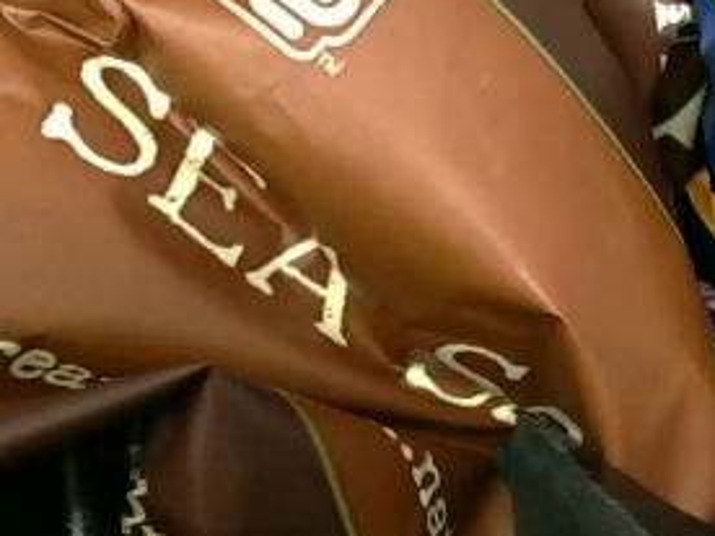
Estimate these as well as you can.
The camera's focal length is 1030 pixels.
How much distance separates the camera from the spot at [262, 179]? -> 12.5 cm
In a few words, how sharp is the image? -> Somewhat soft and slightly blurry
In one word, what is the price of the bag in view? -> Unknown
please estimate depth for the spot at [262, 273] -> 12.2 cm
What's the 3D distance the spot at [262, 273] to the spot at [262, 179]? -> 1.2 cm
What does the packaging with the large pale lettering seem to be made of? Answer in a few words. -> Shiny, flexible plastic or foil film
